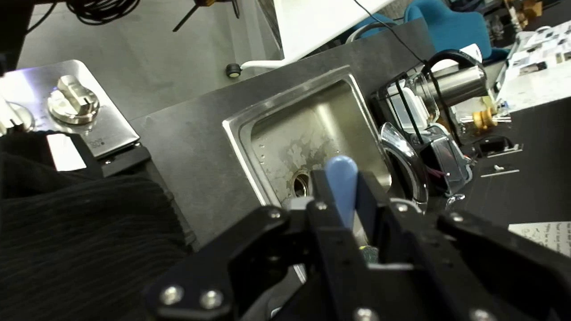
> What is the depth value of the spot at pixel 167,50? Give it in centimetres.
151.4 cm.
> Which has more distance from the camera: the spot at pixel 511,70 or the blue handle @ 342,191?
The spot at pixel 511,70.
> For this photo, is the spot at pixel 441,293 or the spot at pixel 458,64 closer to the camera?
The spot at pixel 441,293.
